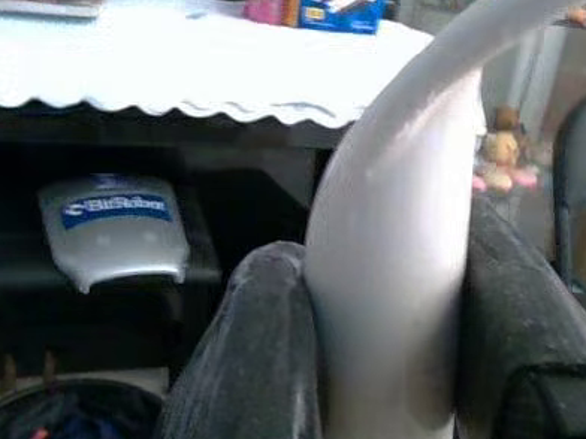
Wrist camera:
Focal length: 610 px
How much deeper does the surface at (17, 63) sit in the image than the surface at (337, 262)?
~63.7 cm

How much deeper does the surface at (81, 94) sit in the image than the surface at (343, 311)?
~66.3 cm

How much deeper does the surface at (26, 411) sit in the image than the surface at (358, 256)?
~71.5 cm

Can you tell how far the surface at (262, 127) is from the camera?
~81.6 cm

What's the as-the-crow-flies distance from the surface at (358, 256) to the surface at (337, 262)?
~0.3 cm

